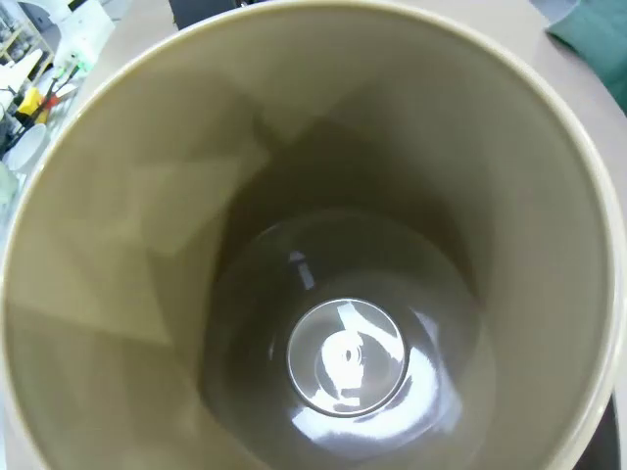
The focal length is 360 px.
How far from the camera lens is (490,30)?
279 millimetres

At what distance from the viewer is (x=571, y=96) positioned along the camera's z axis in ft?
0.761

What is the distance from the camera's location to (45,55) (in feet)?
7.454

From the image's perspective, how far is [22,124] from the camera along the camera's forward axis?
578mm

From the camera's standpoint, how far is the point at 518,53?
0.855 feet

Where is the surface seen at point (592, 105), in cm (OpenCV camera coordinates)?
(23.7, -11.9, 22.5)

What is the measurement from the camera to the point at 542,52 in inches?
10.19

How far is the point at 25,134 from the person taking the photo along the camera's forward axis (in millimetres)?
542

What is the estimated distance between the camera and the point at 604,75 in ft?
0.784

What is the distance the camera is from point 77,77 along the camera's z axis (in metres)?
0.628
